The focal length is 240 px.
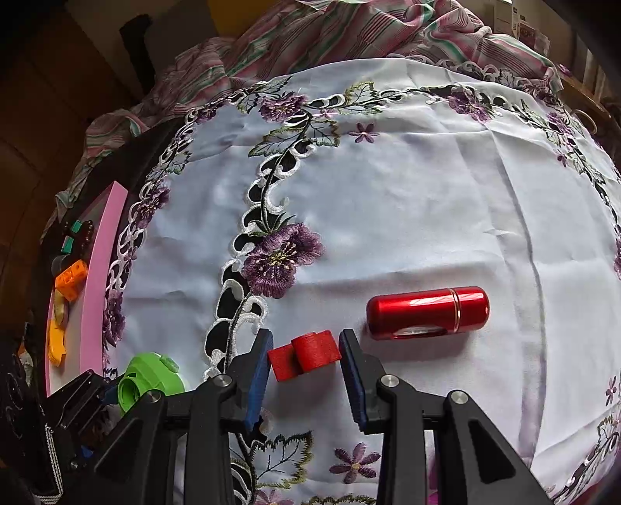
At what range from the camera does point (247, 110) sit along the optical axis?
0.866ft

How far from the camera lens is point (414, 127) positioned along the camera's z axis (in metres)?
0.185

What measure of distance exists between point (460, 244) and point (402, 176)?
0.236 feet

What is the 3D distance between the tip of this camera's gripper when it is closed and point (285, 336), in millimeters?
22

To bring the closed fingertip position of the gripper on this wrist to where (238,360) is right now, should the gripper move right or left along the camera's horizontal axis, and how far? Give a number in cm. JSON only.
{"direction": "left", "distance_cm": 2.9}

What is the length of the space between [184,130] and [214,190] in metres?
0.188

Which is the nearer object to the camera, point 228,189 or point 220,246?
point 220,246

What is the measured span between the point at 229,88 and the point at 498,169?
0.562 m

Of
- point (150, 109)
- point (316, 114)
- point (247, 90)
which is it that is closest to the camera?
point (316, 114)

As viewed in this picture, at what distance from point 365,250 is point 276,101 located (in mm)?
245

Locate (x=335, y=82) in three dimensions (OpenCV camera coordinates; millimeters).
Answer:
(40, -252, 244)

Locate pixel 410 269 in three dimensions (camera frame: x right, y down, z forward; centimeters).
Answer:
(6.8, -0.2, 14.3)

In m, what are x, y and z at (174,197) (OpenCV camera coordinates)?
(-0.145, -0.082, 0.227)

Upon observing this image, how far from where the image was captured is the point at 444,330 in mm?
108

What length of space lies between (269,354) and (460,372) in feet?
0.364

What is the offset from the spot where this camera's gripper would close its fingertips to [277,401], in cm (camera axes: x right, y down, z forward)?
(-1.8, 4.3, 0.2)

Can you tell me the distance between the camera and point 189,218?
208mm

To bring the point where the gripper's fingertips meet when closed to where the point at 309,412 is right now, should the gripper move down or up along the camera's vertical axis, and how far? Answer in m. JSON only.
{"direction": "down", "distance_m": 0.047}

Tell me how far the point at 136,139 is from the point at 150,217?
0.378 metres

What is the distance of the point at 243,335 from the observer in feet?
0.501

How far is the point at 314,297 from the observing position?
15.2cm

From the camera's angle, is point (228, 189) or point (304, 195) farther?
point (228, 189)

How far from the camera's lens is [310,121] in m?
0.220

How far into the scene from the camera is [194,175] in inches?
9.17

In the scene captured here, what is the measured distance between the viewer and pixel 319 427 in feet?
0.392

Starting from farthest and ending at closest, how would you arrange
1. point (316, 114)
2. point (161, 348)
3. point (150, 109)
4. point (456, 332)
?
point (150, 109) > point (316, 114) > point (161, 348) > point (456, 332)

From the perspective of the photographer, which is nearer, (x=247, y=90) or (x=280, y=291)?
(x=280, y=291)
